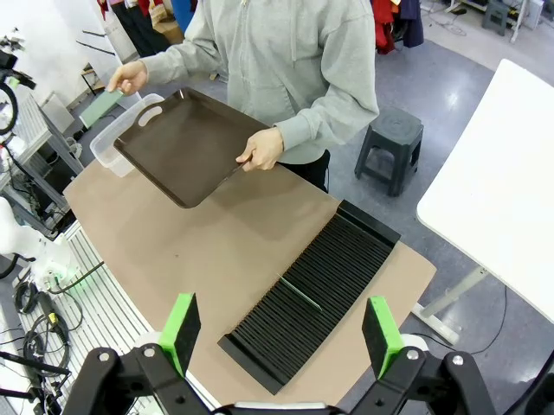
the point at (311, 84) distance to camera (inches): 28.9
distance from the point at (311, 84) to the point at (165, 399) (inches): 30.6
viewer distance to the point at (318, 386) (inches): 24.1
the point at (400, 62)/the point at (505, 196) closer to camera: point at (505, 196)
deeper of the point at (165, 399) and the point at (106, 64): point at (106, 64)
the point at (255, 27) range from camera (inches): 24.4
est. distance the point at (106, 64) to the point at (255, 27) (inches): 75.8
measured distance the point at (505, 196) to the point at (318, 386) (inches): 30.3
